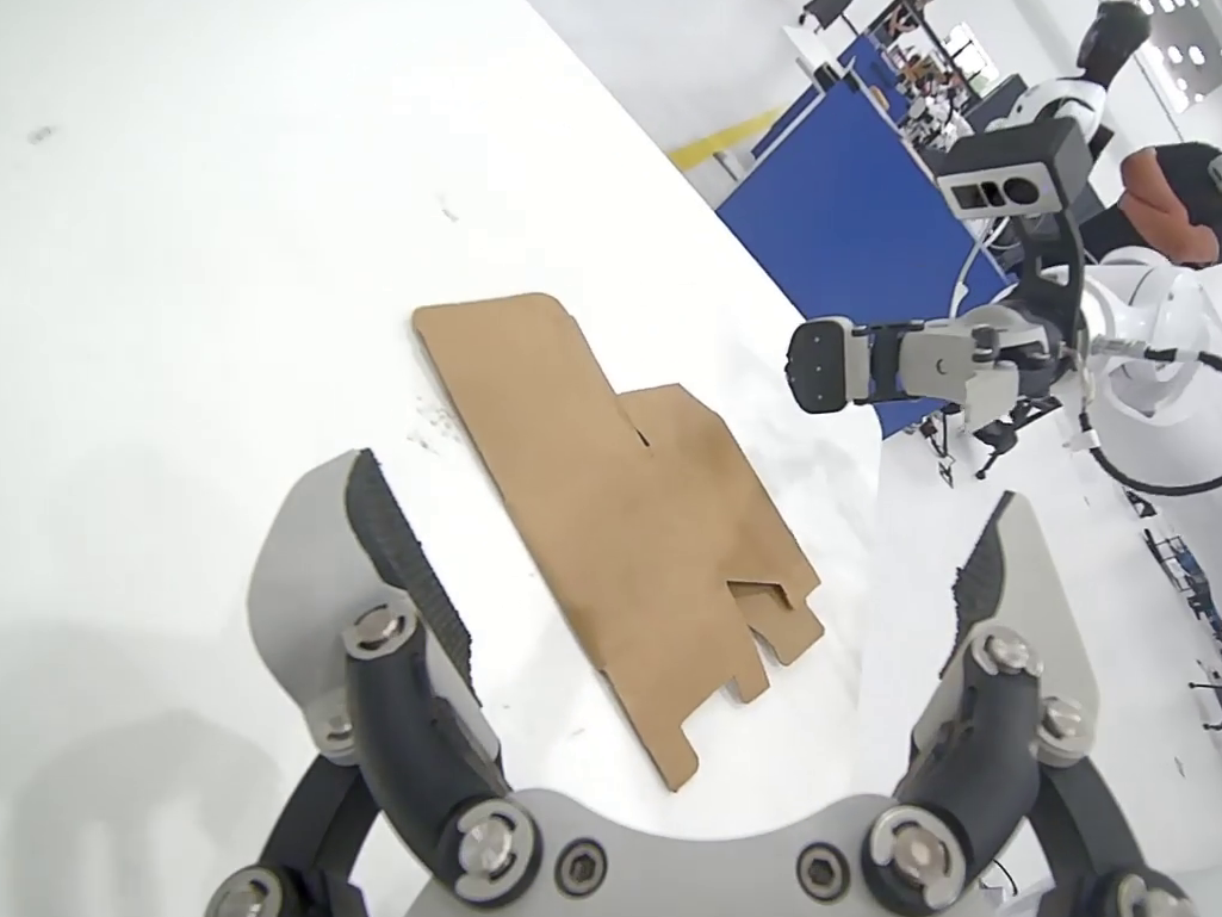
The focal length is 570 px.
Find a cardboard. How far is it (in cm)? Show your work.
Location: (661, 547)
Edge pixels: (509, 298), (753, 699)
Apparent size = sqrt((753 - 509)^2 + (699 - 298)^2) = 469 px
Actual size: about 23.9 cm
Distance from the camera = focal length * actual size / apparent size = 570 * 23.9 / 469 = 29.0 cm
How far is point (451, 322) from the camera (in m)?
0.262
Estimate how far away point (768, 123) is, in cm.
345.5
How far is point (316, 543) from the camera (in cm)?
7.9
